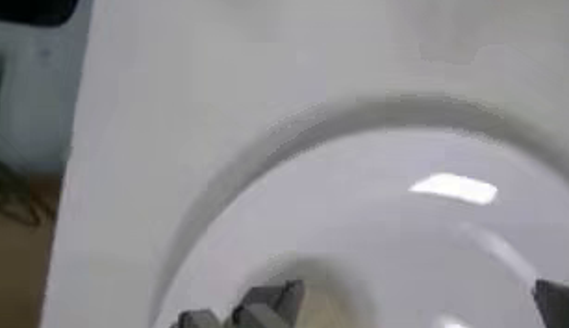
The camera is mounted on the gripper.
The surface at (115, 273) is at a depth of 399 mm.
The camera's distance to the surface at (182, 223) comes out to 399 mm.
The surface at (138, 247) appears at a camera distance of 399 mm.
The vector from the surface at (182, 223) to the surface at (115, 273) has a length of 49 mm.
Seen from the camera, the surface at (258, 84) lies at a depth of 402 mm.
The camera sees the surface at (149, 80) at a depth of 405 mm.
